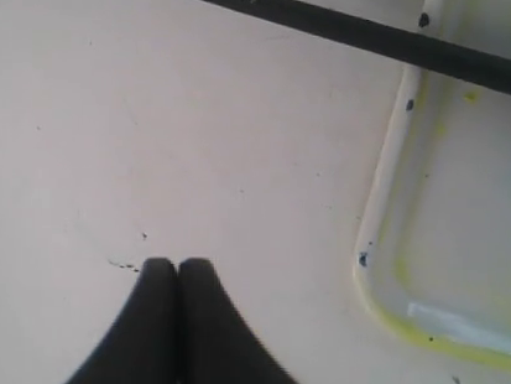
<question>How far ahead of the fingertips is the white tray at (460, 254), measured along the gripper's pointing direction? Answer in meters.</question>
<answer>0.125 meters.</answer>
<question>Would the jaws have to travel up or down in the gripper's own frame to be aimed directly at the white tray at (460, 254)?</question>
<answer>Down.</answer>
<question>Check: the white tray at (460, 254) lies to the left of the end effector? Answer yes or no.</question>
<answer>No.</answer>
